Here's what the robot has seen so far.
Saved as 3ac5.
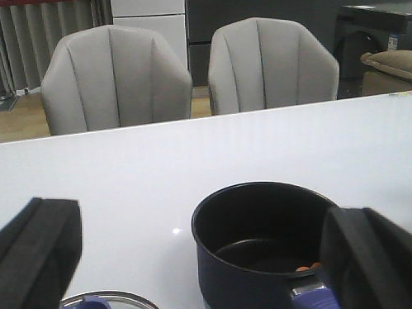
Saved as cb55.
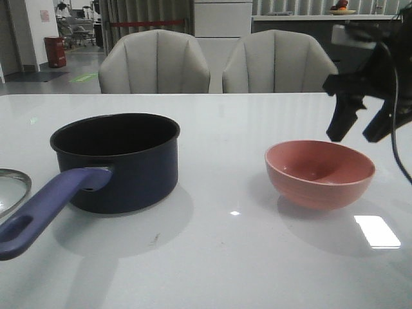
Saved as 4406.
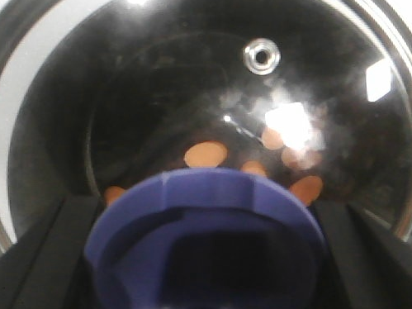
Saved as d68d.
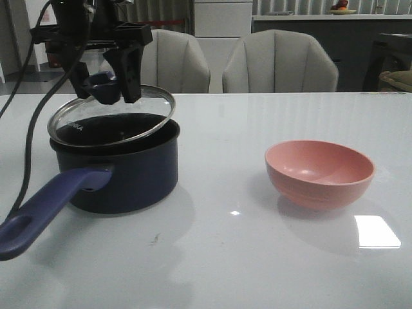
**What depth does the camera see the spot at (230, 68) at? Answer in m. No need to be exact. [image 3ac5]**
1.3 meters

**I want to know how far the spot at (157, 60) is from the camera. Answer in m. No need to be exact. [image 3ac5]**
1.3 meters

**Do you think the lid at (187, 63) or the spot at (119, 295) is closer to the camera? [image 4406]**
The spot at (119, 295)

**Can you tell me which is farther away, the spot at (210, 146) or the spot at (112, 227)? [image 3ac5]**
The spot at (210, 146)

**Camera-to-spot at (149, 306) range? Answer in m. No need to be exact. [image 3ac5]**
0.5 meters

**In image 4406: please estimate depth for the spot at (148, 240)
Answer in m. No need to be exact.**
0.1 meters

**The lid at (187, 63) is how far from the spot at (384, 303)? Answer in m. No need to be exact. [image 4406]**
0.2 meters

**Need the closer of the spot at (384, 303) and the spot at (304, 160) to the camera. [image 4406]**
The spot at (384, 303)

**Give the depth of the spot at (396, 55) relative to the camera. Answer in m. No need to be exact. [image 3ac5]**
1.7 meters

